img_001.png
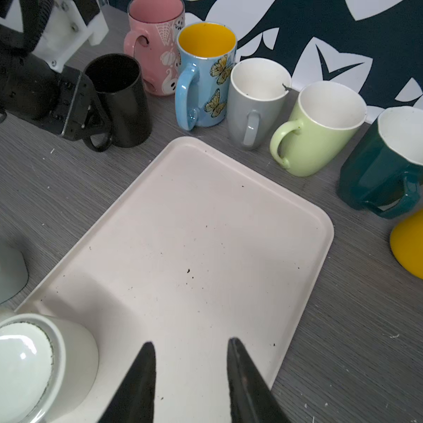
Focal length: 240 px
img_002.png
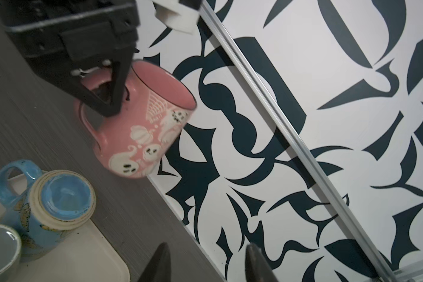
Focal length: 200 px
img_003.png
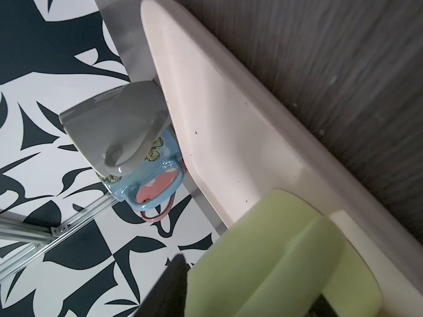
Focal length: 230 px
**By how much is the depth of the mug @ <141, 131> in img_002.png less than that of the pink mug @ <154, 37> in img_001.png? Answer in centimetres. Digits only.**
14.0

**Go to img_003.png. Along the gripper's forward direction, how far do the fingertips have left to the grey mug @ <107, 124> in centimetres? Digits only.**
15.4

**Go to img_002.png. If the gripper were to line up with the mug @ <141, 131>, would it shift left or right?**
left

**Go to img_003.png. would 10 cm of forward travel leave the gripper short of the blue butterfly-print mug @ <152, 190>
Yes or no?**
yes

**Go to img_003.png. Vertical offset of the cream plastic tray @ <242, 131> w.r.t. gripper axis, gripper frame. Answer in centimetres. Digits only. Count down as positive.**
-3.1

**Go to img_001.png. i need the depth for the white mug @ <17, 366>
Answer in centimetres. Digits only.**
18.4

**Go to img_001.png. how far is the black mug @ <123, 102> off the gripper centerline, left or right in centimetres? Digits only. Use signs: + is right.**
-10.2

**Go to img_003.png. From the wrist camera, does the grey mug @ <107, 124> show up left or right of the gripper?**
left

